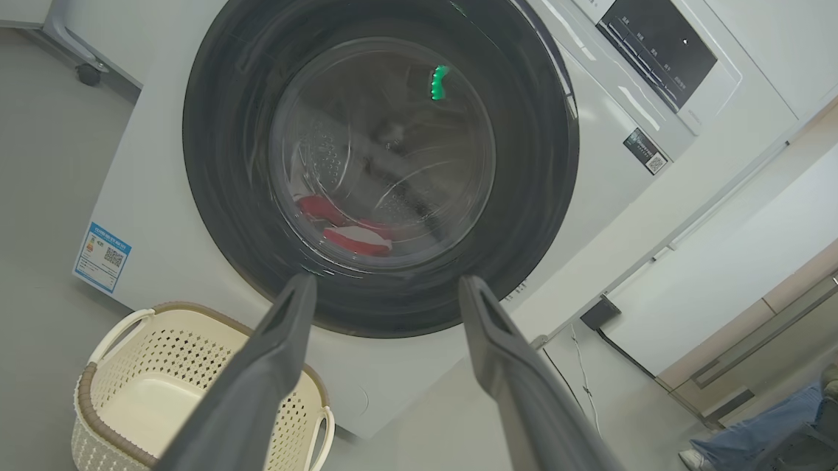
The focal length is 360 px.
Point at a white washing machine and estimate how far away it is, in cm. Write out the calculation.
Pixel: (408, 123)
Endpoints: (179, 19), (583, 246)
Span in pixels = sqrt((583 - 179)^2 + (246 - 19)^2) = 463 px
Physical span: about 57.3 cm
Depth = focal length * physical span / span in pixels = 360 * 57.3 / 463 = 44.6 cm
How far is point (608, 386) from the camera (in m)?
2.317
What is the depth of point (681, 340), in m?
3.293
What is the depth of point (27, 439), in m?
0.396
